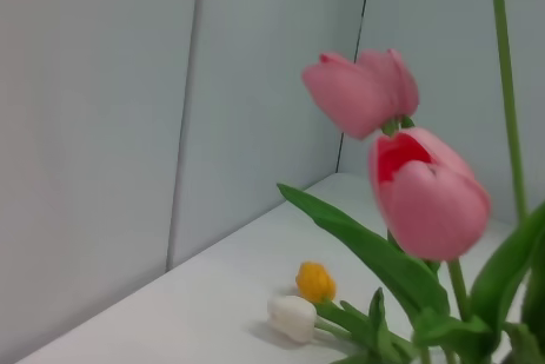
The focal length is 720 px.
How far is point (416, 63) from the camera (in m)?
1.045
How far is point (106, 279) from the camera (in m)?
0.658
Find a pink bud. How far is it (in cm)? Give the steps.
Location: (433, 204)
Edges: (388, 138), (465, 252)
Size in the image = √((465 - 388)² + (252 - 138)²) = 138 px
True size ≈ 4.3 cm
Distance from the camera = focal length · true size / size in the image = 720 · 4.3 / 138 = 22.4 cm
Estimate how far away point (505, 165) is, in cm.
100.1
